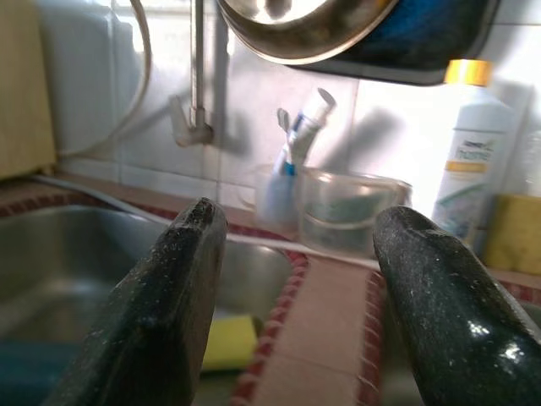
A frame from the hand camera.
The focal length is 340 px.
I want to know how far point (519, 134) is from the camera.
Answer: 16.6 inches
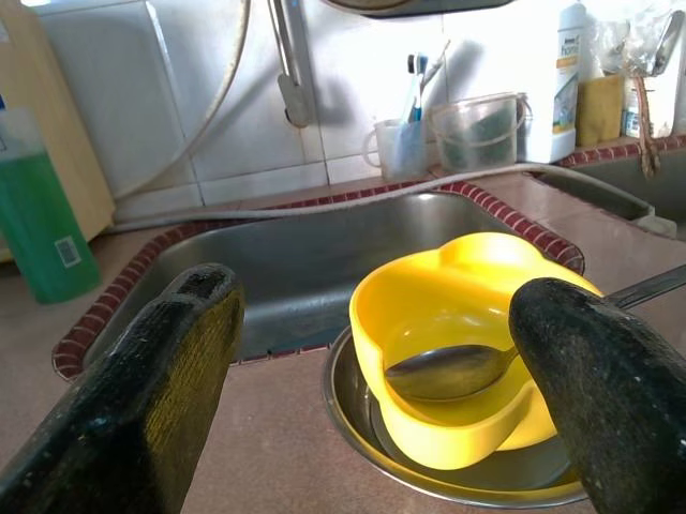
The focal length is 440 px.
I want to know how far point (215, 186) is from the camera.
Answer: 25.4 inches
